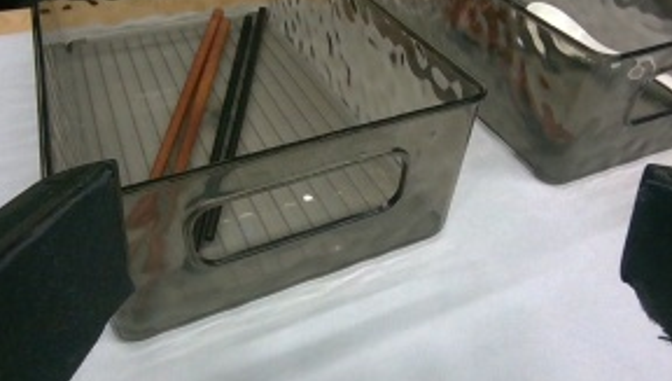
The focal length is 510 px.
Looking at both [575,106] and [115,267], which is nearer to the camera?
[115,267]

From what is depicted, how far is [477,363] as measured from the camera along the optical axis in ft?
0.643

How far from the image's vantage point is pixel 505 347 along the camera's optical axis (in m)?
0.201

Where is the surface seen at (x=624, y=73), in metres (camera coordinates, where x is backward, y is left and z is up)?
(-0.226, -0.129, 0.052)

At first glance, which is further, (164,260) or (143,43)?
(143,43)

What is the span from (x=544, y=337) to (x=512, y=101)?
12.8cm

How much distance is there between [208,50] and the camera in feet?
1.109

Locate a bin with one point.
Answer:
(299, 220)

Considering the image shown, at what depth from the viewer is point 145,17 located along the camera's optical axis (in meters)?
0.367

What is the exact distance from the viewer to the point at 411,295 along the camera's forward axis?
0.712ft

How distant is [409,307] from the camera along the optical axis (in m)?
0.212

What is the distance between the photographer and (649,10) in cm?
34.4

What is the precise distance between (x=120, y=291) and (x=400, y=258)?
0.162m

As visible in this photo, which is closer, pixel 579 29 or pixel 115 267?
pixel 115 267

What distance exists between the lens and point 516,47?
0.848 ft

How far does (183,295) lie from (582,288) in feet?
0.547

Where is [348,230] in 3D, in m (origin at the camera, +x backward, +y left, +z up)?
(-0.206, -0.005, -0.016)

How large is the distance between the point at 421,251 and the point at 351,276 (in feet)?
0.118
